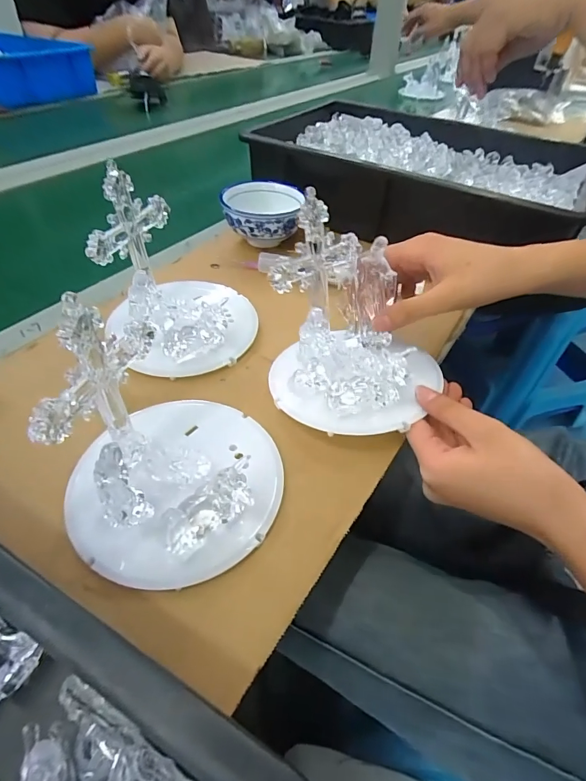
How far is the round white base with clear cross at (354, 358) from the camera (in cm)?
27.9
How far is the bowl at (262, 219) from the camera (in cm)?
47.8
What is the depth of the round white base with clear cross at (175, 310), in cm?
32.4
